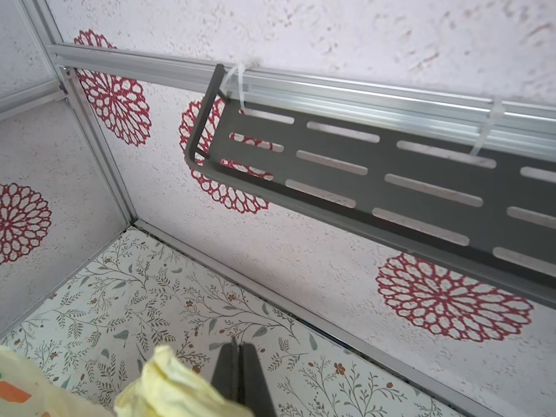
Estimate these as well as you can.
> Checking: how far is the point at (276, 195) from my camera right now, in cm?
29.5 cm
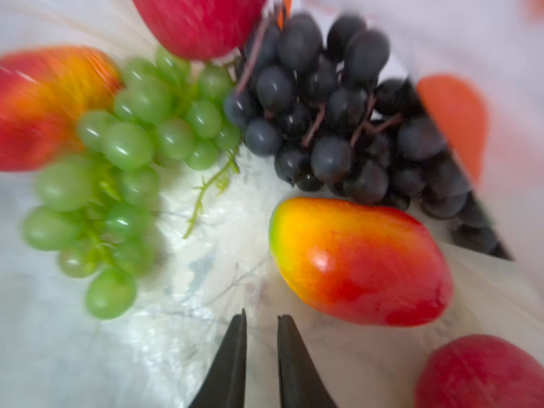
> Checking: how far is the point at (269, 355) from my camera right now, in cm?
11.4 cm
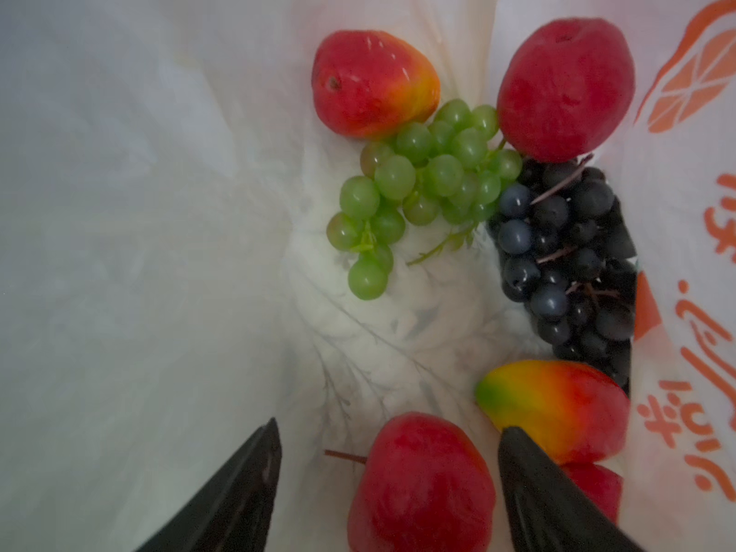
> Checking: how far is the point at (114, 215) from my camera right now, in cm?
13.7 cm
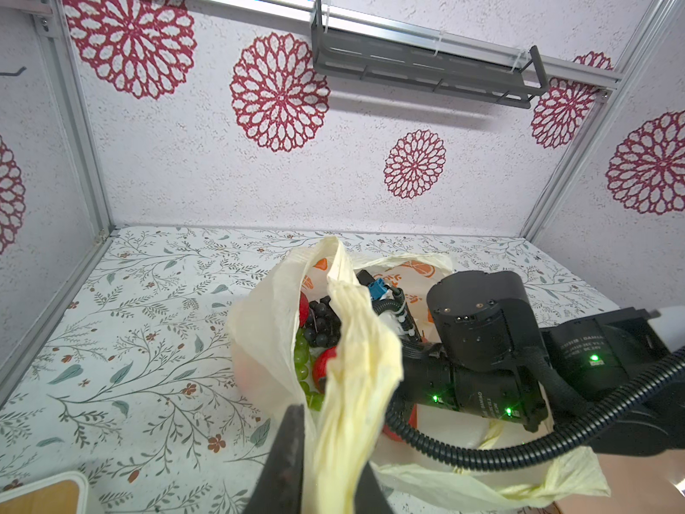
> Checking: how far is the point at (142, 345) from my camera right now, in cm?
37.9 cm
